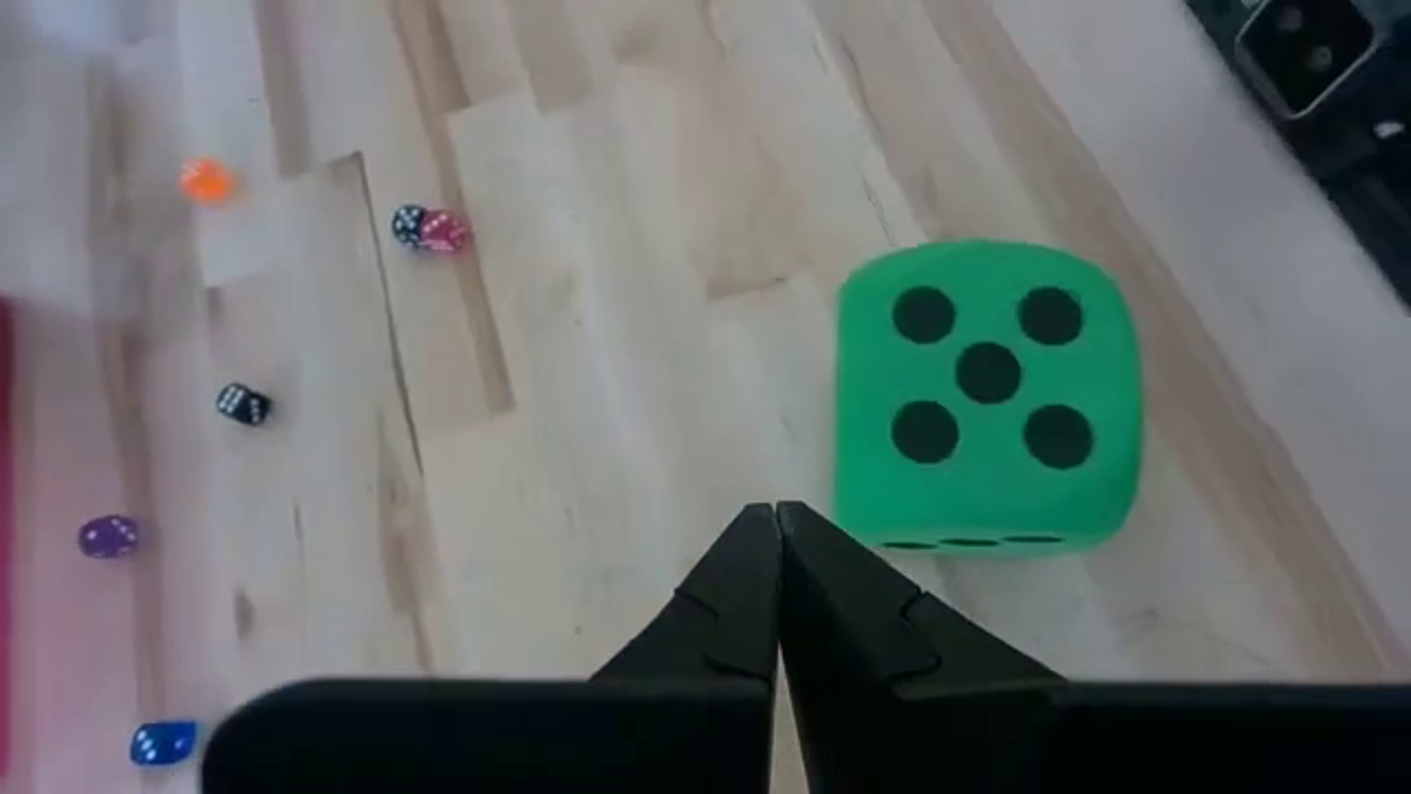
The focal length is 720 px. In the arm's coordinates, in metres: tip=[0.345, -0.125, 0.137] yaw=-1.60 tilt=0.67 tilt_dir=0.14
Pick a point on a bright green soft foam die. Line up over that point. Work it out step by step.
Bright green soft foam die: at (986, 334)
Where the gripper would land: (802, 588)
Gap right in the picture ~ 0.052 m
Gap up in the picture ~ 0.059 m
Picture right, in the arm's axes = (cos(yaw), sin(yaw)) = (cos(-1.60), sin(-1.60)) = (-0.029, -1.000)
Picture up, in the arm's axes = (-sin(yaw), cos(yaw)) = (1.000, -0.029)
Move = gap right * picture right + gap up * picture up = 0.052 * (-0.029, -1.000) + 0.059 * (1.000, -0.029) = (0.057, -0.054) m
Goal = tip + move = (0.345, -0.125) + (0.057, -0.054) = (0.402, -0.179) m
Distance to move = sqrt(0.057**2 + (-0.054)**2) = 0.079 m
Lined up before moving (within 0.02 m)? 0.079 >= 0.02, so no
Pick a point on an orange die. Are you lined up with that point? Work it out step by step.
Orange die: at (208, 179)
Where the gripper would land: (802, 588)
Gap right in the picture ~ -0.274 m
Gap up in the picture ~ 0.192 m
Picture right, in the arm's axes = (cos(yaw), sin(yaw)) = (cos(-1.60), sin(-1.60)) = (-0.029, -1.000)
Picture up, in the arm's axes = (-sin(yaw), cos(yaw)) = (1.000, -0.029)
Move = gap right * picture right + gap up * picture up = -0.274 * (-0.029, -1.000) + 0.192 * (1.000, -0.029) = (0.200, 0.268) m
Goal = tip + move = (0.345, -0.125) + (0.200, 0.268) = (0.545, 0.143) m
Distance to move = sqrt(0.200**2 + 0.268**2) = 0.334 m
Lined up (within 0.02 m)? 0.334 >= 0.02, so no
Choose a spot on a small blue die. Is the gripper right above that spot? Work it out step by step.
Small blue die: at (164, 739)
Where the gripper would land: (802, 588)
Gap right in the picture ~ -0.234 m
Gap up in the picture ~ -0.052 m
Picture right, in the arm's axes = (cos(yaw), sin(yaw)) = (cos(-1.60), sin(-1.60)) = (-0.029, -1.000)
Picture up, in the arm's axes = (-sin(yaw), cos(yaw)) = (1.000, -0.029)
Move = gap right * picture right + gap up * picture up = -0.234 * (-0.029, -1.000) + (-0.052) * (1.000, -0.029) = (-0.045, 0.236) m
Goal = tip + move = (0.345, -0.125) + (-0.045, 0.236) = (0.300, 0.111) m
Distance to move = sqrt((-0.045)**2 + 0.236**2) = 0.240 m
Lined up (within 0.02 m)? 0.240 >= 0.02, so no
